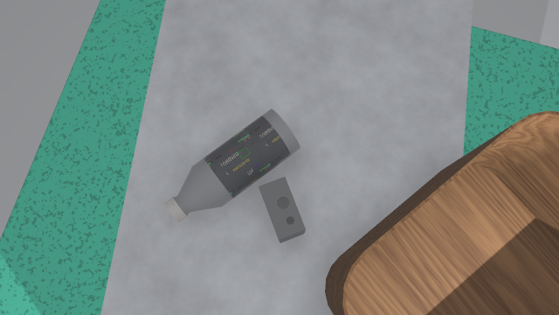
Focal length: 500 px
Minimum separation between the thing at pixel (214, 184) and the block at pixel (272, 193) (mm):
15 mm
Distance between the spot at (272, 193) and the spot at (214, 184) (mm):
73 mm
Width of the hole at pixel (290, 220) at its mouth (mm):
9 mm
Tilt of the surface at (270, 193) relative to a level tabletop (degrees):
0 deg
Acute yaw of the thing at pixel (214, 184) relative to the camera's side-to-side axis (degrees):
37 deg
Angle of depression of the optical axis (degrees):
78 deg
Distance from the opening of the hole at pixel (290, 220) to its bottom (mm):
5 mm
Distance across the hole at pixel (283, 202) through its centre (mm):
14 mm
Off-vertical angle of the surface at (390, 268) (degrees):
90 deg
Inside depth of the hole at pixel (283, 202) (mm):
4 mm
